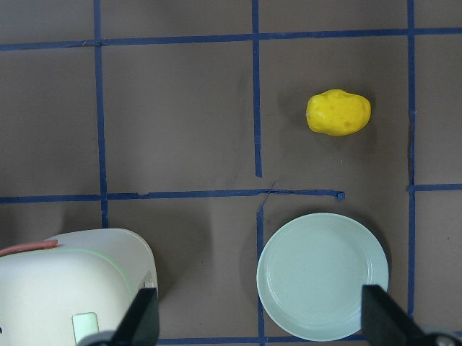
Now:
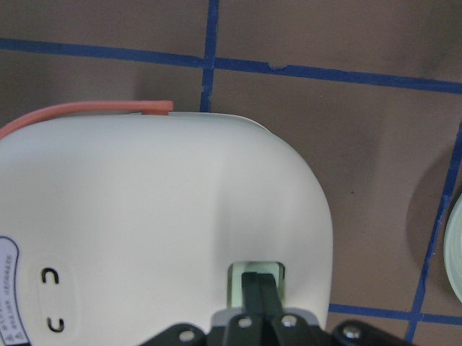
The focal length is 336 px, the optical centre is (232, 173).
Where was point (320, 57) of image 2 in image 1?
[166, 186]
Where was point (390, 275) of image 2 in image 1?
[238, 313]
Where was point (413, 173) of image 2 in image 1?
[236, 245]
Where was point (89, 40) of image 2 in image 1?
[34, 193]
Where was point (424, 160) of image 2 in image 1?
[240, 236]
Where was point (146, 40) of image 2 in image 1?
[66, 189]
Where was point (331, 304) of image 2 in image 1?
[204, 338]
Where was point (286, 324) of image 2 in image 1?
on the gripper
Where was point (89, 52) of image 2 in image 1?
[35, 200]
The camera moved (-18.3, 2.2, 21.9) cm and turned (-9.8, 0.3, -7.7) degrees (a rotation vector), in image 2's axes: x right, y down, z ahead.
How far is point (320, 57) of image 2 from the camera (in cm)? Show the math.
Match in image 1: (166, 186)
Lens distortion: small
Corrected for the turn = (166, 186) rotated by (9.8, -0.3, 7.7) degrees = (166, 119)
Disparity in x = 166 - 320 = -154 px
Pixels from centre = 166 - 232 = -66 px
Depth = (focal length * move right - pixels from centre * move ahead) / disparity = (336 * (-18.3) - (-66) * 21.9) / (-154) = (-6148.8 - (-1445.4)) / (-154) = -4703.4 / (-154) = 30.5 cm
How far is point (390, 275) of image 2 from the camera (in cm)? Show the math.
Match in image 1: (238, 313)
Lens distortion: small
Corrected for the turn = (238, 313) rotated by (9.8, -0.3, 7.7) degrees = (222, 249)
Disparity in x = 222 - 390 = -168 px
Pixels from centre = 222 - 232 = -10 px
Depth = (focal length * move right - pixels from centre * move ahead) / disparity = (336 * (-18.3) - (-10) * 21.9) / (-168) = (-6148.8 - (-219)) / (-168) = -5929.8 / (-168) = 35.3 cm
